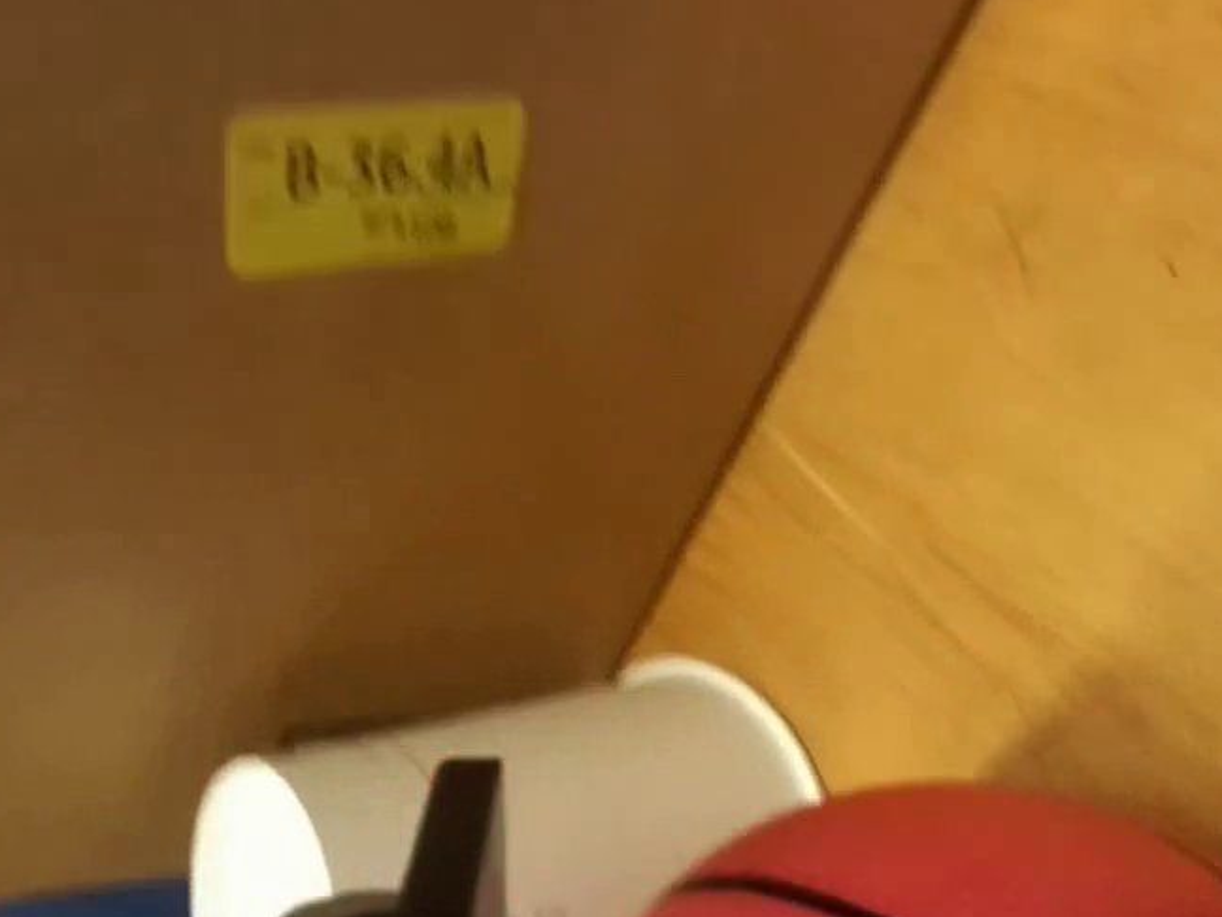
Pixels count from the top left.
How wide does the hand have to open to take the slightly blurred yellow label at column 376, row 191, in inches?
Probably around 1.0 inches.

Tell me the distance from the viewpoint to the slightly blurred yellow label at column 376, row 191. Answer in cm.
About 21.0 centimetres from the camera.

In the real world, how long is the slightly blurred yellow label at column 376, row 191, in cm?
Around 4.8 centimetres long.

